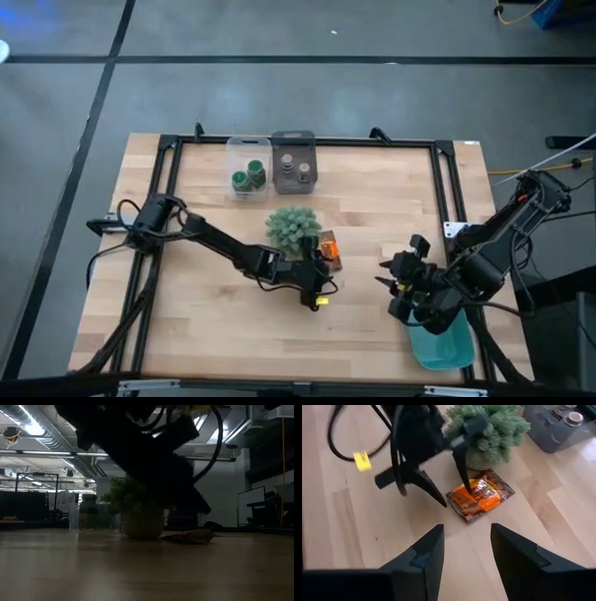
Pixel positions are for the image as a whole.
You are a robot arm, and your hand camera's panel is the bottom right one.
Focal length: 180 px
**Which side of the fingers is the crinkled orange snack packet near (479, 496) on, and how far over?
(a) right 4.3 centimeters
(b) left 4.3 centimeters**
(a)

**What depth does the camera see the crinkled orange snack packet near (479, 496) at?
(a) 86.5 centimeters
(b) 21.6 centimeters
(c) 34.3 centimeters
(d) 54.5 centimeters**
(c)

